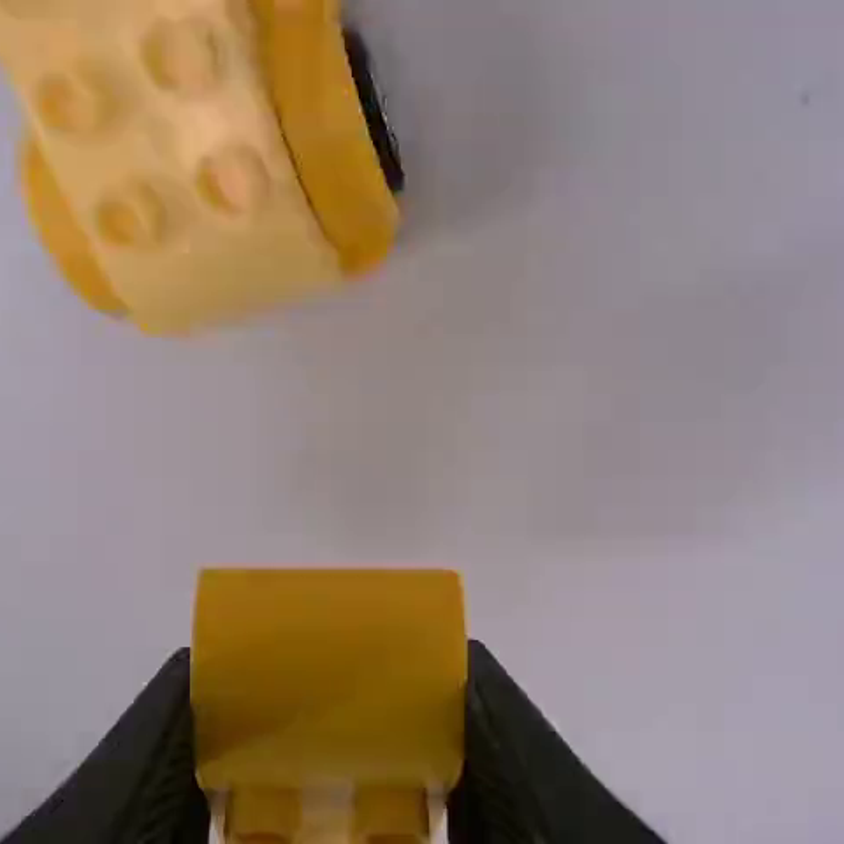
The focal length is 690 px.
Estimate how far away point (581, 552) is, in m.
0.170
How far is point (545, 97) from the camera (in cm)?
12.2
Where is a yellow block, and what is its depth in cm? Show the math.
Pixel: (327, 676)
Endpoints: (192, 681), (465, 681)
Size in the image = 465 - 192 = 273 px
Physical size ≈ 3.1 cm
Distance from the camera = focal length · physical size / size in the image = 690 · 3.1 / 273 = 7.8 cm
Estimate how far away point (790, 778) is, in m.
0.203
